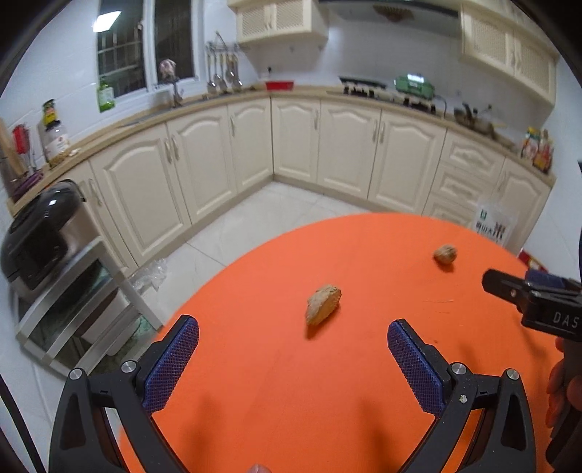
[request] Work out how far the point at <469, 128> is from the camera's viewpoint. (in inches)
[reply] roughly 38.0 inches
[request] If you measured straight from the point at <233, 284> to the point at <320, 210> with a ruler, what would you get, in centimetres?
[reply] roughly 143.6 centimetres
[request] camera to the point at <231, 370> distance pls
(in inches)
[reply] roughly 6.5 inches
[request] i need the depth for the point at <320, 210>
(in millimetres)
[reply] roughly 1602 millimetres
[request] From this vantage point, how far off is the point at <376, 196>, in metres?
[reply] roughly 1.498 metres
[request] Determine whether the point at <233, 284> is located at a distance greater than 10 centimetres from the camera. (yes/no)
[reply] yes
